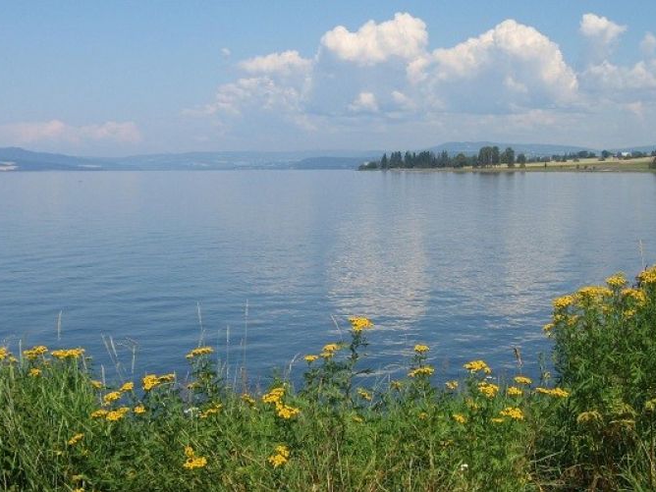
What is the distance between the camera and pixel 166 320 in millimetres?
30887

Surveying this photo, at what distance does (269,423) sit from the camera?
792 cm

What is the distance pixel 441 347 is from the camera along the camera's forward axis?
2621 centimetres

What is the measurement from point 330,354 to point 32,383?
402 cm

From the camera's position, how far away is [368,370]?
7334 millimetres

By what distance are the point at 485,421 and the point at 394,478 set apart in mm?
984

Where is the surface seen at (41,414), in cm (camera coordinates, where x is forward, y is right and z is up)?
(764, -306, -181)

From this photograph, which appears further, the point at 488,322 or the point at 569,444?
the point at 488,322

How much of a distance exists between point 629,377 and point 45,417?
6100mm

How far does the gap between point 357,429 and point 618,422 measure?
2.57m

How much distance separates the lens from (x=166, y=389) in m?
7.66

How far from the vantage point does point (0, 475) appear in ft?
23.0

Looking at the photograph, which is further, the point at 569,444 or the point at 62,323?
the point at 62,323

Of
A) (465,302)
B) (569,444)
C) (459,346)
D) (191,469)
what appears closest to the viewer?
(191,469)

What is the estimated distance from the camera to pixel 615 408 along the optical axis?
259 inches

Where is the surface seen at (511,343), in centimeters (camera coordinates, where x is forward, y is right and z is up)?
(2622, 687, -365)

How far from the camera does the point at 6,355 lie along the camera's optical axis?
961cm

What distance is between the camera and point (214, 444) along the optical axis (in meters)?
6.71

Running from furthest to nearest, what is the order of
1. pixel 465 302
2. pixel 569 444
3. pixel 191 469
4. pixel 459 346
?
pixel 465 302 > pixel 459 346 > pixel 569 444 > pixel 191 469

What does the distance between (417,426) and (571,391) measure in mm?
1616

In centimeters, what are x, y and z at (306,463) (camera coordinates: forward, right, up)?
(640, -19, -197)

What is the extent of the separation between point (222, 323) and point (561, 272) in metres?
21.2

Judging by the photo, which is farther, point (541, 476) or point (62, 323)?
point (62, 323)
